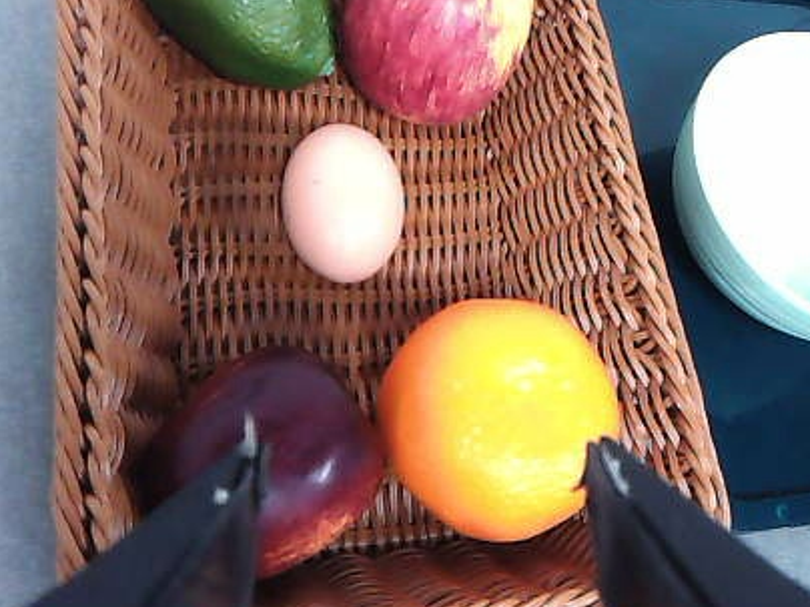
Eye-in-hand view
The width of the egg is 4.3 centimetres.
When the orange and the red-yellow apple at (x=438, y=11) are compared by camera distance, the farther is the red-yellow apple.
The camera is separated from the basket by 32.7 centimetres.
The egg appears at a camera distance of 31.1 centimetres.
